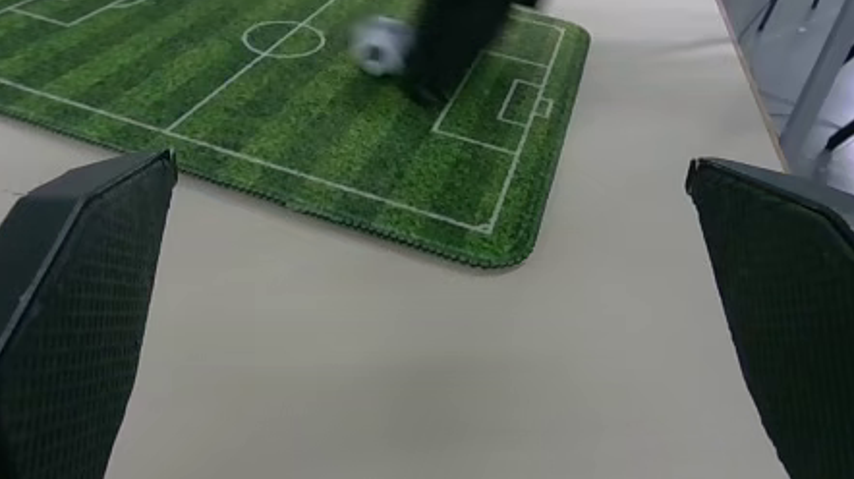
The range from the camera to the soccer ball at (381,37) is 28.6 cm.
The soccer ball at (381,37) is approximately 2.2 cm in width.
